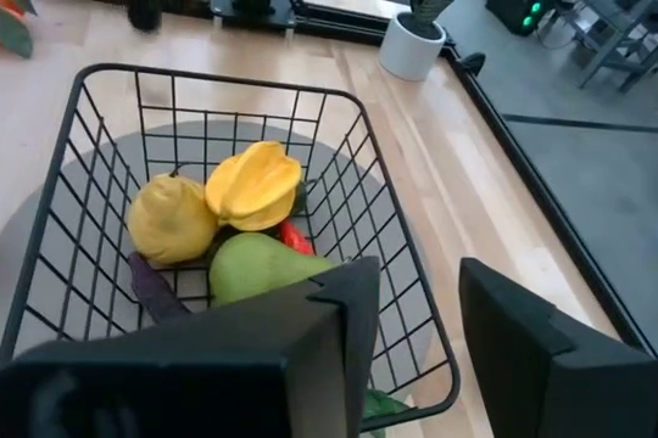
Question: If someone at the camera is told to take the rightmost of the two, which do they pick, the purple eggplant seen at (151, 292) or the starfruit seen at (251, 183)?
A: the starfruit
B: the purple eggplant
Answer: A

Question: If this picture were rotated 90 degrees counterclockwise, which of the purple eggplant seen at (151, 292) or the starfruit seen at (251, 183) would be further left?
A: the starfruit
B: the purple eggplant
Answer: A

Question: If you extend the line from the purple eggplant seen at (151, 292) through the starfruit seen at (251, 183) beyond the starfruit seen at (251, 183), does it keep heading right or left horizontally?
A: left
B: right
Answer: B

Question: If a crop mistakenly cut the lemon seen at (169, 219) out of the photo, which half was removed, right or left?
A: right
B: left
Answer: B

